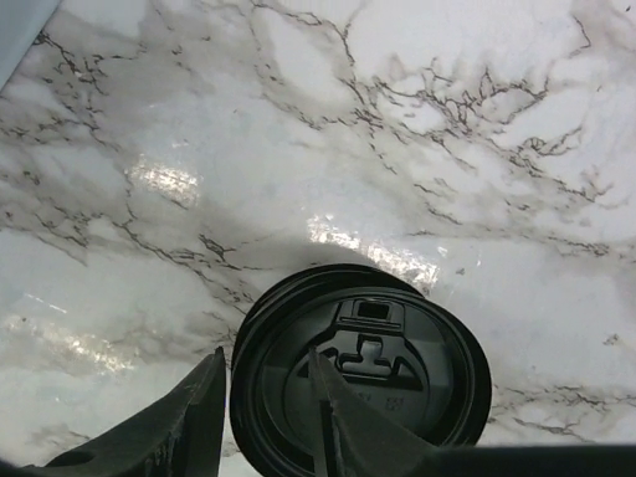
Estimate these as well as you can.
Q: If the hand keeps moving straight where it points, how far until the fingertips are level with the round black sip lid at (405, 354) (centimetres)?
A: About 2.5 cm, forward only.
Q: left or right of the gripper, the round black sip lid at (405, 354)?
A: Easy: right.
